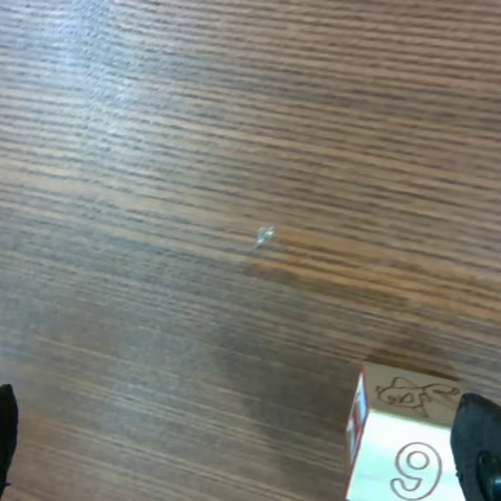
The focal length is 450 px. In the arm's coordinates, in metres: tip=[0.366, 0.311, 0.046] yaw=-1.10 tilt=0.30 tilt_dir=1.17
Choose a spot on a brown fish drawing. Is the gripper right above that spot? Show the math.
Brown fish drawing: pixel (408, 395)
Spot straight below the gripper: (269, 322)
Offset right in the image ≈ 0.041 m
Offset up in the image ≈ -0.012 m
Image right, in the arm's axes = (cos(yaw), sin(yaw)) = (cos(-1.10), sin(-1.10)) = (0.454, -0.891)
Image up, in the arm's axes = (-sin(yaw), cos(yaw)) = (0.891, 0.454)
Move = offset right × image right + offset up × image up = 0.041 × (0.454, -0.891) + (-0.012) × (0.891, 0.454) = (0.008, -0.042) m
Target = tip + move = (0.366, 0.311) + (0.008, -0.042) = (0.374, 0.269) m
Distance to move = √(0.008² + (-0.042)²) = 0.043 m
Lined up (within 0.02 m)? 0.043 ≥ 0.02, so no
